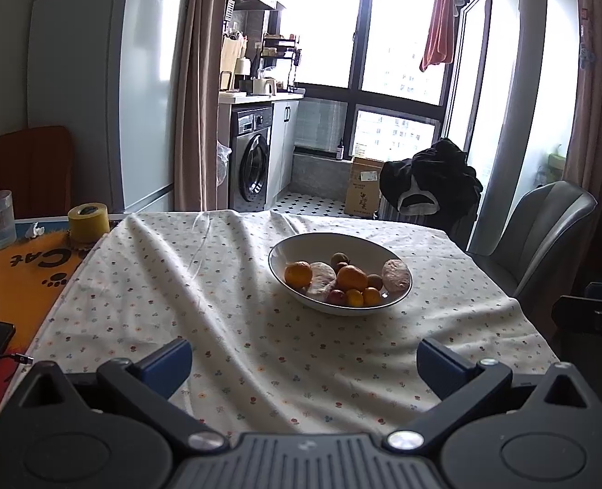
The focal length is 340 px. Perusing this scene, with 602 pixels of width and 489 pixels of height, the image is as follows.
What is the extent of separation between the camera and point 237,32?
2461 millimetres

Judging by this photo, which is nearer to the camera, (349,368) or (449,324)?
(349,368)

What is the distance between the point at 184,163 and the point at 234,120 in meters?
0.54

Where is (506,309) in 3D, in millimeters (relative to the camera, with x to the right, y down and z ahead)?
(336, 103, 476)

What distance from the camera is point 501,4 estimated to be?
1.35 m

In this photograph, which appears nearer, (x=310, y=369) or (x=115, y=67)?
(x=310, y=369)

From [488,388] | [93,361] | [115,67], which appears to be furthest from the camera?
[115,67]

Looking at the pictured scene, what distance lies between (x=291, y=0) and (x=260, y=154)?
156.4 cm

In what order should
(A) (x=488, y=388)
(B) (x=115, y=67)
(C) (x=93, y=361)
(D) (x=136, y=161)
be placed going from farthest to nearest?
(D) (x=136, y=161) > (B) (x=115, y=67) > (C) (x=93, y=361) > (A) (x=488, y=388)

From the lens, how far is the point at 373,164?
263.1 cm

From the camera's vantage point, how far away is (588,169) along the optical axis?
37.44 inches

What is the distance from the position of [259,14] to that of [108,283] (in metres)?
3.01

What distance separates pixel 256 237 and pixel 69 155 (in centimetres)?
82.7

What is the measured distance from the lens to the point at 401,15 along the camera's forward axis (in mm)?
2360

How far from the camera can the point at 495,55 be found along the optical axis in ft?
5.00

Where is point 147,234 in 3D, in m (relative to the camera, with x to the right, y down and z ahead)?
(-0.275, -0.020, 0.566)

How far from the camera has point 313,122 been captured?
9.949ft

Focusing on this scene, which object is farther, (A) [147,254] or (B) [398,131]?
(B) [398,131]

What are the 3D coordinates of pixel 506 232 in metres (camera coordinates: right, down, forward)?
(0.899, -0.062, 1.298)

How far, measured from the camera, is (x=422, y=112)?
2.70m

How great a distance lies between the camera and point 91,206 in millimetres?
568

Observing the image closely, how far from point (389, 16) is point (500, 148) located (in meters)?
1.92

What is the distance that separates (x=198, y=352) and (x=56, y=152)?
1007 mm
